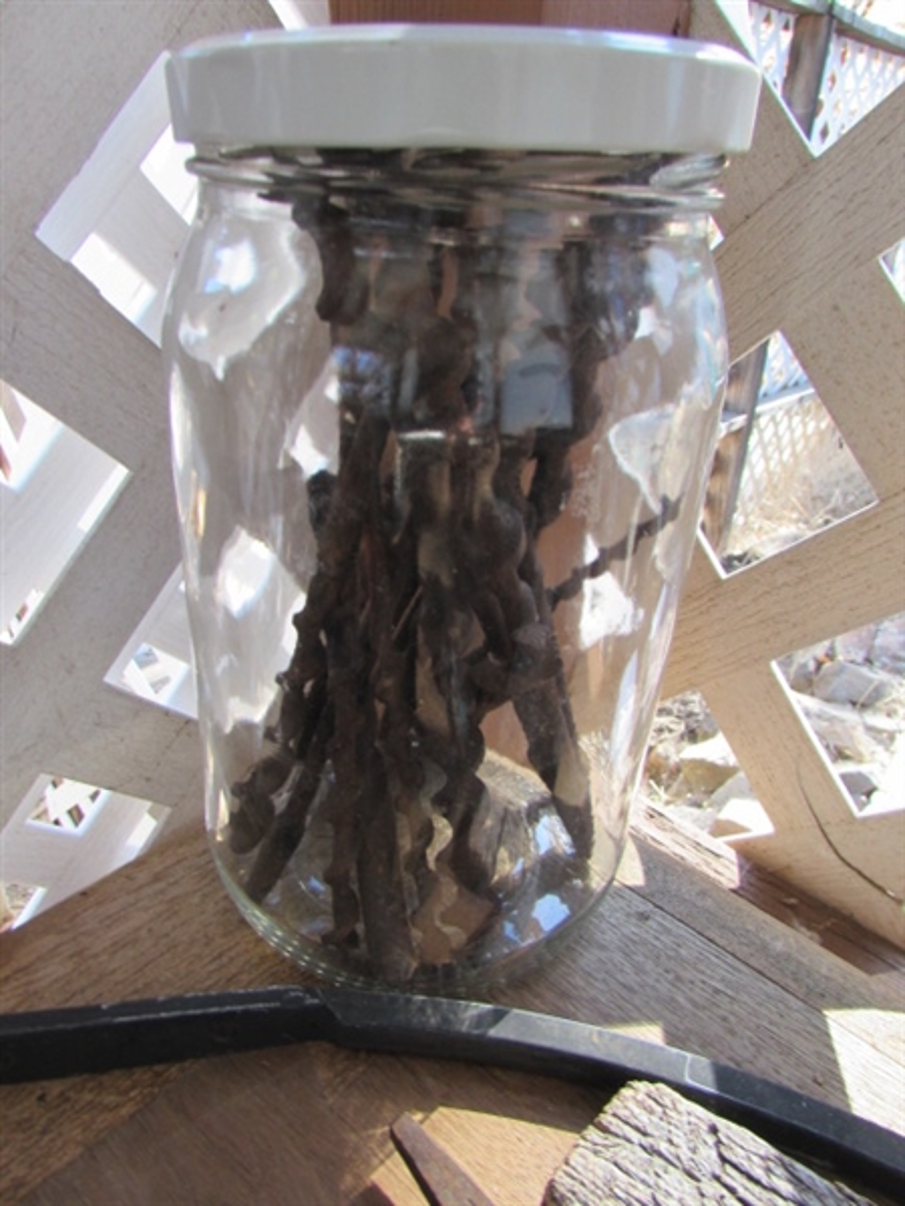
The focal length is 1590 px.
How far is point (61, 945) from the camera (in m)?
0.32
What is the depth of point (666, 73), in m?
0.23
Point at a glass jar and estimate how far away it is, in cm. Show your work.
Location: (439, 469)
Opposite edges: (399, 983), (471, 35)
Span in the image = √((471 − 399)² + (983 − 35)²) = 951 px
Real span ≈ 16.8 cm
Depth = focal length × real span ÷ span in the image = 1590 × 16.8 ÷ 951 = 28.1 cm
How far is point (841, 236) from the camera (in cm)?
36.0
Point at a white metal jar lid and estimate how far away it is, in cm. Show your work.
Location: (461, 89)
Opposite edges: (171, 85), (755, 93)
Span in the image = √((755 − 171)² + (93 − 85)²) = 584 px
Real span ≈ 8.4 cm
Depth = focal length × real span ÷ span in the image = 1590 × 8.4 ÷ 584 = 22.9 cm
